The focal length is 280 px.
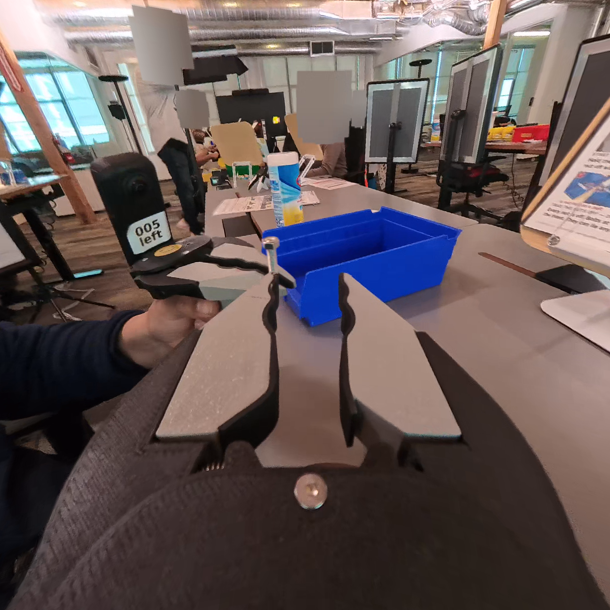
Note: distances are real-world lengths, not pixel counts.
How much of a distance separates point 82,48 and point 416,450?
7.780 metres

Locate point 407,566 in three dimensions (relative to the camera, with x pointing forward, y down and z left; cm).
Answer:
(4.2, 3.9, -1.5)

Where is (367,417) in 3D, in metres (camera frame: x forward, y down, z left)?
(0.068, 0.028, -0.016)

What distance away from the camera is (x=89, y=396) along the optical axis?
13.39 inches

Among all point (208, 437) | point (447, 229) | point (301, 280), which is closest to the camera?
point (208, 437)

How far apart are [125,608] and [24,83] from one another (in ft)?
19.029

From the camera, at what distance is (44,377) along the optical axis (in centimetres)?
32.3

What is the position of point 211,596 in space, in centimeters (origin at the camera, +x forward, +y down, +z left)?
(4.0, 4.1, 1.3)

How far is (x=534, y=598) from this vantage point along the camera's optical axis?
0.127 ft

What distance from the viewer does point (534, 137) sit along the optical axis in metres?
2.264

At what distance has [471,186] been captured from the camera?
8.549 ft

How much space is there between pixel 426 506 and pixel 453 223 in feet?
2.885

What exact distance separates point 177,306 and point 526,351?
0.412 metres

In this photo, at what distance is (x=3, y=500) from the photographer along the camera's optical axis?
9.48 inches

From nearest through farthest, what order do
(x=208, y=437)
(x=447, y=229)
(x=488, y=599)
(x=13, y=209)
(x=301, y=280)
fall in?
1. (x=488, y=599)
2. (x=208, y=437)
3. (x=447, y=229)
4. (x=301, y=280)
5. (x=13, y=209)

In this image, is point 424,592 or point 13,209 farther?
point 13,209

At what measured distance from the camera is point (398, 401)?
0.231 ft

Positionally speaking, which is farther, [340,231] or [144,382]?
[340,231]

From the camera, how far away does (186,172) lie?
182.3 cm

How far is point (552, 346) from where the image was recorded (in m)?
0.351

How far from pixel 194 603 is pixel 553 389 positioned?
15.40 inches

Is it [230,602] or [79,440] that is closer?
[230,602]

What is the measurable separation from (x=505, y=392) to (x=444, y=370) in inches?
11.66
